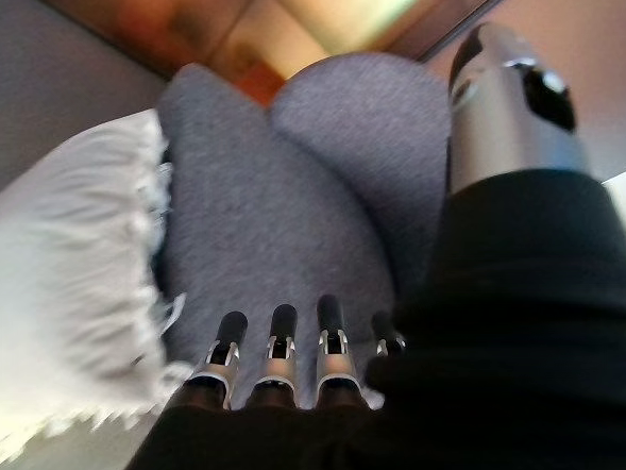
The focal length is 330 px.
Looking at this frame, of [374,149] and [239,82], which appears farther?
[239,82]

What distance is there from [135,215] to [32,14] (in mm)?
895

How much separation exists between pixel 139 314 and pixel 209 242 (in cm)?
12.5

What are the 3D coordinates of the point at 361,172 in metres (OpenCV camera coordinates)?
(0.130, -0.166, 0.865)

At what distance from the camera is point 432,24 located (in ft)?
3.823

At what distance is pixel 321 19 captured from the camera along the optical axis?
1.094m

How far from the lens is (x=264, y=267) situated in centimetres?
48.7

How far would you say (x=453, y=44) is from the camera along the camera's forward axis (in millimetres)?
1184

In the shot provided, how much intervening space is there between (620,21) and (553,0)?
211 mm

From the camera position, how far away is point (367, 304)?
0.666m

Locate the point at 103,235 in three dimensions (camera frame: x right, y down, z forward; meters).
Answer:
(-0.247, 0.000, 0.380)

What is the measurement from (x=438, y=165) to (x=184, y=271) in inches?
26.62

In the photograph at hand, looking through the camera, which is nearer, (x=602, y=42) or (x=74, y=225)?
(x=74, y=225)

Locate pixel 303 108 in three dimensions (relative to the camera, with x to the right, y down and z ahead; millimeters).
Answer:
(-21, -279, 720)

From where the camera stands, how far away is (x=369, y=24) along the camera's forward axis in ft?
3.722

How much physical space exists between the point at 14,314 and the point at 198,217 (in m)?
0.223

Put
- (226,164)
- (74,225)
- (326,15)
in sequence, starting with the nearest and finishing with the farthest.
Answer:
(74,225) → (226,164) → (326,15)

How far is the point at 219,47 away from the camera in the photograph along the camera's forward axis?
3.653ft

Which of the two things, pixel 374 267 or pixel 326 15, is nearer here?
pixel 374 267

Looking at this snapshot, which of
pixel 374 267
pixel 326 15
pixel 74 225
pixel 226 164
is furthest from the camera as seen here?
pixel 326 15

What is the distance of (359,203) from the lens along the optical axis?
891mm

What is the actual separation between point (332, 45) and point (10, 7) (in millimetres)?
931

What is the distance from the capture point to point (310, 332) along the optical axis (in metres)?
0.502
